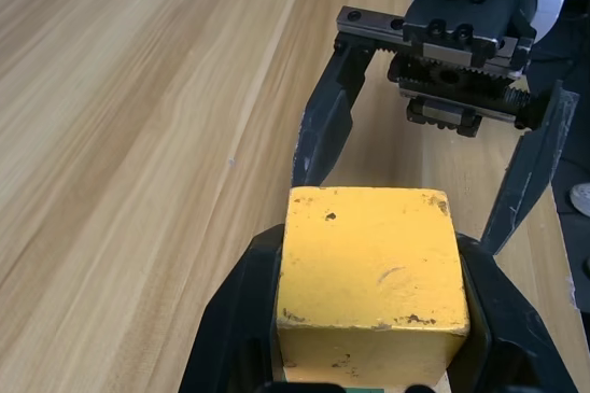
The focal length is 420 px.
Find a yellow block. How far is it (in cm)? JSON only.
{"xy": [371, 302], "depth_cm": 8.9}
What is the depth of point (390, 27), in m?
0.187
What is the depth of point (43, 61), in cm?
39.7
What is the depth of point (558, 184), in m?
1.177
